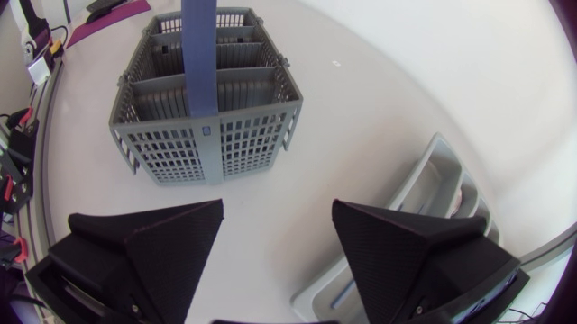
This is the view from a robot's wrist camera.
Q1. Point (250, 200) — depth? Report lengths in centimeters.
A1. It's roughly 22.6 cm from the lens.

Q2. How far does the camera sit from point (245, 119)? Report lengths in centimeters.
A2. It's roughly 14.6 cm from the lens.

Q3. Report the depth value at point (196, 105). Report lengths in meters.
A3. It's about 0.117 m away.

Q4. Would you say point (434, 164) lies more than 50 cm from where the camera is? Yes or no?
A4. no

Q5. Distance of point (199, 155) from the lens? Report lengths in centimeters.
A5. It's about 16.4 cm away.

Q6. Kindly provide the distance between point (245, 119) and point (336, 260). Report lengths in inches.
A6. It's about 6.0 in.

